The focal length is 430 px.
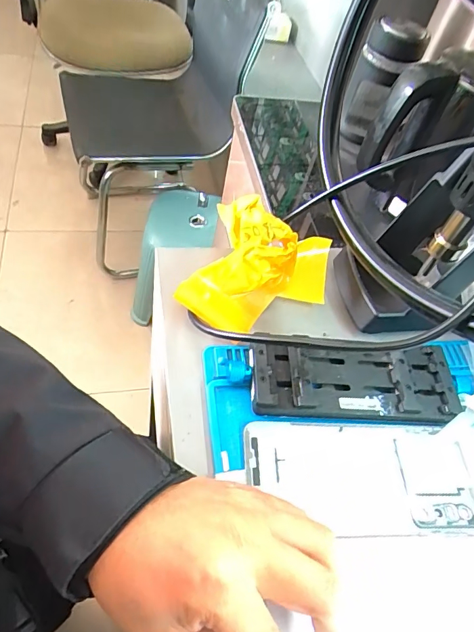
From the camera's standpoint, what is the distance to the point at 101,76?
45.67 inches

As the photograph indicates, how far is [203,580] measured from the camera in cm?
18.4

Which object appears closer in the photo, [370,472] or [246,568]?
[246,568]

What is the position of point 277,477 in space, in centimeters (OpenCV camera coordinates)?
(2.6, 10.5, 28.2)

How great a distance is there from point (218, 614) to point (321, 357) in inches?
7.29

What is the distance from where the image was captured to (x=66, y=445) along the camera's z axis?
231 mm

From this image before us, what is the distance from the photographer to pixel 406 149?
505mm

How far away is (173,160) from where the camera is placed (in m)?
1.093

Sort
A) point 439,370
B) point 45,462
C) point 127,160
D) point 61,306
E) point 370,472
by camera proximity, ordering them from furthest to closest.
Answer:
point 61,306 → point 127,160 → point 439,370 → point 370,472 → point 45,462

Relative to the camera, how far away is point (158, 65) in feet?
4.354

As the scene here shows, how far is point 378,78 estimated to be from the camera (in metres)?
0.583

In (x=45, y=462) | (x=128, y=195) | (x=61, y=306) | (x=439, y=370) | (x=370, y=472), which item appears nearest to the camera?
(x=45, y=462)

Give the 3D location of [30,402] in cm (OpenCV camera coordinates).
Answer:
(-11.7, 4.9, 24.4)

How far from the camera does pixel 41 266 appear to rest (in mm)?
1303

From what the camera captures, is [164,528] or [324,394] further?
[324,394]

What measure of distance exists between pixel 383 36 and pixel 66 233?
1.059 meters

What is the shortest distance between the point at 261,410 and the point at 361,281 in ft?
0.480

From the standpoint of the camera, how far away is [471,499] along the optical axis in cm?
29.0

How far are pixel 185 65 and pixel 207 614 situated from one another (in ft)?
5.066

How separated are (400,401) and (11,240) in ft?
4.382

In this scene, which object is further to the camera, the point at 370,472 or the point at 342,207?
the point at 342,207

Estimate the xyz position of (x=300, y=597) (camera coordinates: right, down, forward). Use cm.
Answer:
(2.9, 13.0, 19.9)

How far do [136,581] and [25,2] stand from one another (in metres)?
1.304
